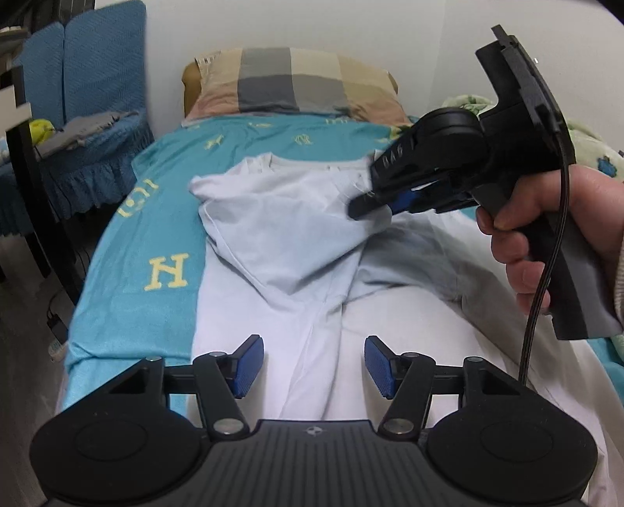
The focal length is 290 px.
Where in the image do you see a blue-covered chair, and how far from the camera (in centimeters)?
(104,71), 69.0 centimeters

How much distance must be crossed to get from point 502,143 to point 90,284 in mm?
390

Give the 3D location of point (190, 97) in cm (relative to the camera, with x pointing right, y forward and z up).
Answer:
(-43.8, 82.5, 62.1)

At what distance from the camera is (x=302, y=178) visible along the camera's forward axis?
1.014ft

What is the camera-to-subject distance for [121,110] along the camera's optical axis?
825 mm

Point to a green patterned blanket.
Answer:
[597, 152]

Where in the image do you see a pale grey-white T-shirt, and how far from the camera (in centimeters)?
[281,242], 23.4 centimeters

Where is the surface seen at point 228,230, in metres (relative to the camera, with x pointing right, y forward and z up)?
(-0.073, 0.238, 0.036)

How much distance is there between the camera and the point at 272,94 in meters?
0.74

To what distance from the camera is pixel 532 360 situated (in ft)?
0.56

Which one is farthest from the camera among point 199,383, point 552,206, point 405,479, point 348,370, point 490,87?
point 490,87

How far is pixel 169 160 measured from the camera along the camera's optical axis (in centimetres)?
45.8

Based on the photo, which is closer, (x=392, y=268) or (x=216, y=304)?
(x=216, y=304)

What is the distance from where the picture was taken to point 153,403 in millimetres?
63

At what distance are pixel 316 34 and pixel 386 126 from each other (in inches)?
23.93

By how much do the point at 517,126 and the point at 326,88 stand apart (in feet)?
2.81

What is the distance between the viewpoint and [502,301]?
21.2cm

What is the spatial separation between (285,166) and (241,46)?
859 mm

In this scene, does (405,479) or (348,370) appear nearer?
(405,479)

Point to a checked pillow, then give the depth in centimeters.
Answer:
(289, 82), 76.2 centimeters

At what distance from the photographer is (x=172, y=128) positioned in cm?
100.9
